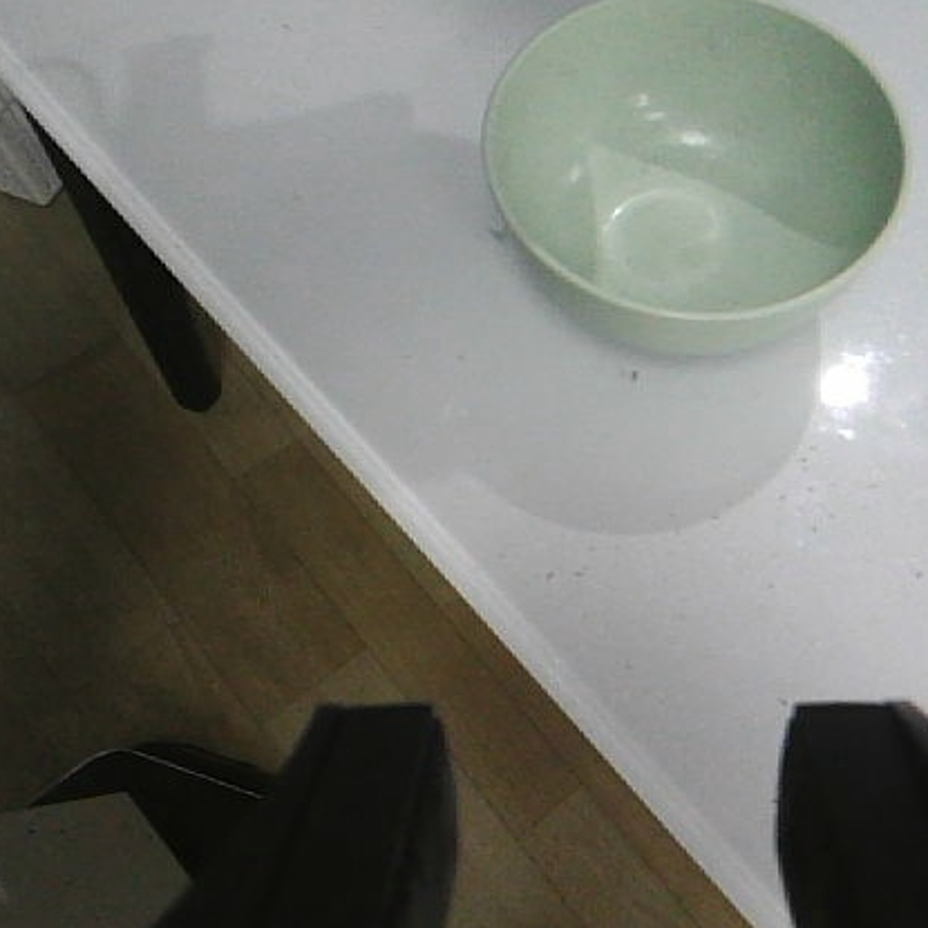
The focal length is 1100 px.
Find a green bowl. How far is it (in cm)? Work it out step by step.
Location: (694, 153)
Endpoints: (539, 36), (836, 283)
Size in the image = √((836 − 539)² + (283 − 36)²) = 386 px
Actual size ≈ 12.9 cm
Distance = focal length × actual size ÷ size in the image = 1100 × 12.9 ÷ 386 = 36.8 cm
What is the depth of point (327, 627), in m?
1.154
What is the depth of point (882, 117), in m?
0.356
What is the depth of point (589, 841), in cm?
106.2
